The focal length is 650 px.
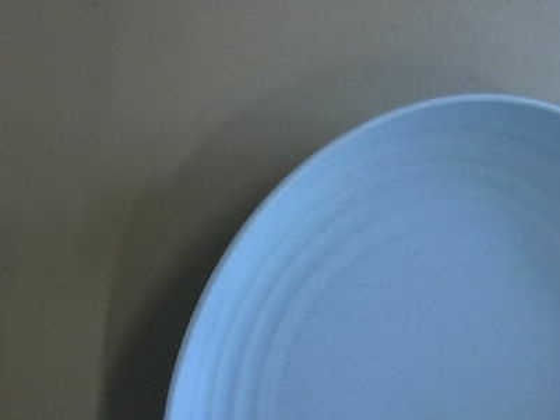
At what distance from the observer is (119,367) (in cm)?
20.8

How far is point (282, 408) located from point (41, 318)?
0.09m

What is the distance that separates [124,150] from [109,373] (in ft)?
0.23

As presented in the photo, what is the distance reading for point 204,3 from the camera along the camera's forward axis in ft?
0.70

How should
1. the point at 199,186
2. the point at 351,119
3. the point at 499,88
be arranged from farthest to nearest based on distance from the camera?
the point at 499,88 > the point at 351,119 > the point at 199,186

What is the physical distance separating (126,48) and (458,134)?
4.58 inches

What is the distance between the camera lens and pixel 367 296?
23.6cm

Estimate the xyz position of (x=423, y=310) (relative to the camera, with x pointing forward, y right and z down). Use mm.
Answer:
(245, 52, 36)

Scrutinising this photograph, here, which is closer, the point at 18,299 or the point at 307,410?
the point at 18,299

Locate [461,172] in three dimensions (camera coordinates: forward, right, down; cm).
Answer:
(24.0, 6.5, -1.4)

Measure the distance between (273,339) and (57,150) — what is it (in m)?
0.09

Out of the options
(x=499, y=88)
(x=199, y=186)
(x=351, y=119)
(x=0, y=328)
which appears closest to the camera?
(x=0, y=328)

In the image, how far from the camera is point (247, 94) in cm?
22.0

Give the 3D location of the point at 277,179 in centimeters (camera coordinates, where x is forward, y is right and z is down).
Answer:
(22.6, -0.1, -1.1)

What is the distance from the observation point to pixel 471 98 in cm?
21.7

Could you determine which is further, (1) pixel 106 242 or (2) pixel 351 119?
(2) pixel 351 119

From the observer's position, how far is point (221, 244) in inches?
8.63

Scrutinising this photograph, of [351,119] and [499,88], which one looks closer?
[351,119]

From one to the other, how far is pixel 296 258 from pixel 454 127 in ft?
0.23

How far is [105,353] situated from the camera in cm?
20.6

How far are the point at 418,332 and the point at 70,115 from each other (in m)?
0.14

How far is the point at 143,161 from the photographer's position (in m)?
0.21

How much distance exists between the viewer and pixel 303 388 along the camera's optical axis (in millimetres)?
228
